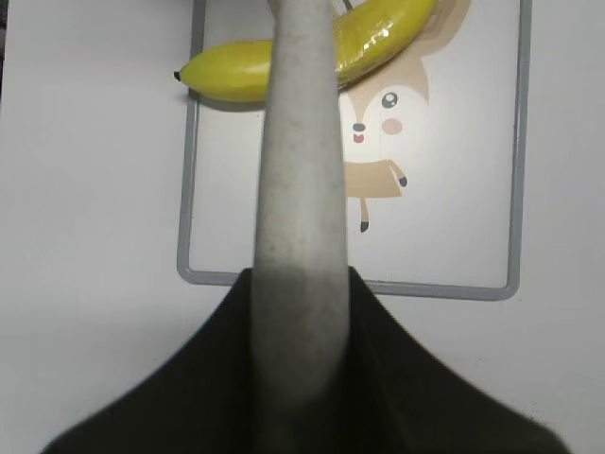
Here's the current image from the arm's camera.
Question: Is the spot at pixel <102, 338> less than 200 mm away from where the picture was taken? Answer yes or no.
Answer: no

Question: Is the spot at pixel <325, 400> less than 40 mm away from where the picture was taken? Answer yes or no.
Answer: no

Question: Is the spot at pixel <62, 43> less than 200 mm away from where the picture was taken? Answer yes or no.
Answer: no

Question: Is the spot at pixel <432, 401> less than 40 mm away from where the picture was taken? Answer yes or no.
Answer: no

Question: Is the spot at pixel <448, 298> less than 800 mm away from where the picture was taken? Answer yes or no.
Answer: yes

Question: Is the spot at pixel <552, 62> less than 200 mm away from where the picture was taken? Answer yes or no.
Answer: no

